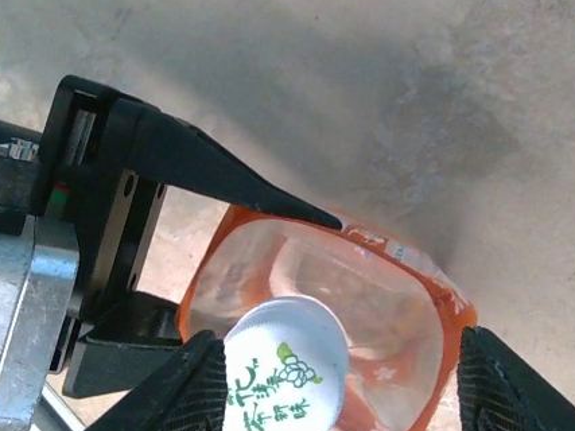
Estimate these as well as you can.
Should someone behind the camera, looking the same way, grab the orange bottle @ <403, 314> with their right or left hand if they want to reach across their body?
left

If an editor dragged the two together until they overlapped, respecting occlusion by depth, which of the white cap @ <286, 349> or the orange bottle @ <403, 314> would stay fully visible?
the white cap

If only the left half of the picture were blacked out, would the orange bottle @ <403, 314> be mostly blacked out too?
no

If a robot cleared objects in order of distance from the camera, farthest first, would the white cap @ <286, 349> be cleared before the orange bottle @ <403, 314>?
no

